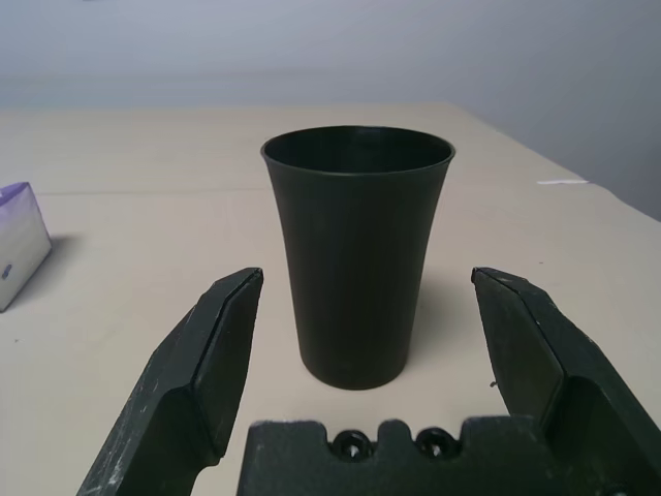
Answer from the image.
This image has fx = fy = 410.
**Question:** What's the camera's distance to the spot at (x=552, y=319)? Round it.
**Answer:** 4 in

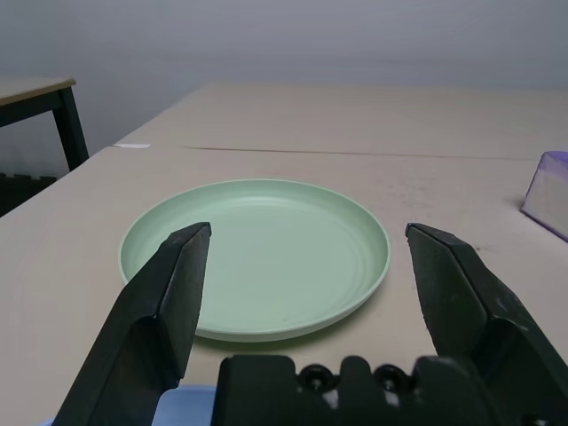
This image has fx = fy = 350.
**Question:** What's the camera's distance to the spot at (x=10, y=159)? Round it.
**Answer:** 63 in

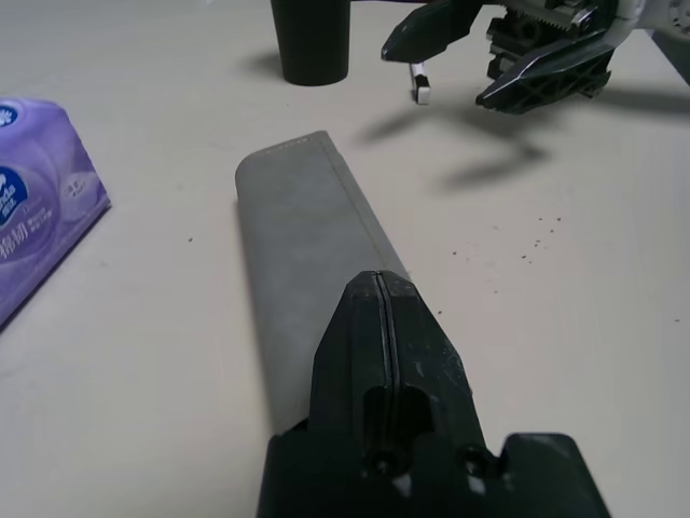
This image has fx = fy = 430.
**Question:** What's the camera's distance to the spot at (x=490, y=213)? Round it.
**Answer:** 9 in

